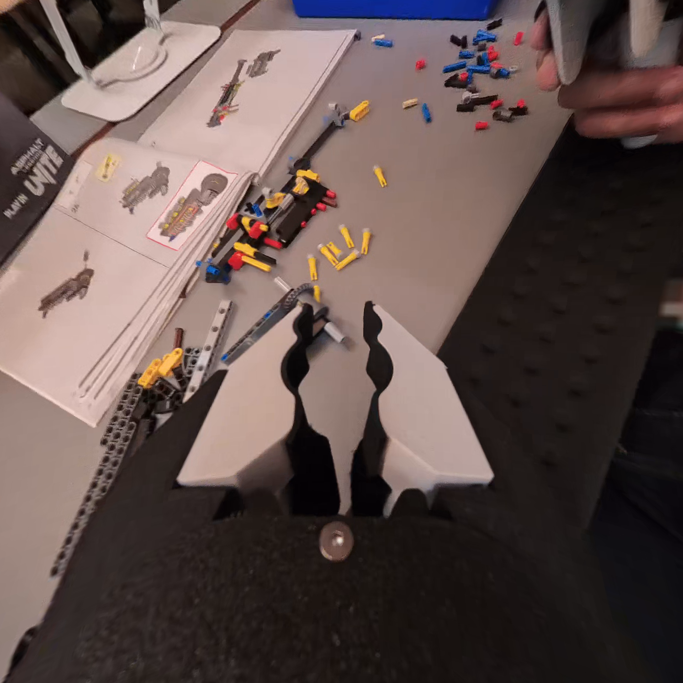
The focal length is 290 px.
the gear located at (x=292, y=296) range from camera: 20 centimetres
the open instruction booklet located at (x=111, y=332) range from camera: 25 centimetres
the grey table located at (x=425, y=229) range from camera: 24 centimetres
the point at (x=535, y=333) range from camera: 17 centimetres
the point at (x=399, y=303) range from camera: 22 centimetres
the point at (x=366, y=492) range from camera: 17 centimetres
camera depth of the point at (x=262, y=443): 7 centimetres
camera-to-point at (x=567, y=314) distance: 17 centimetres
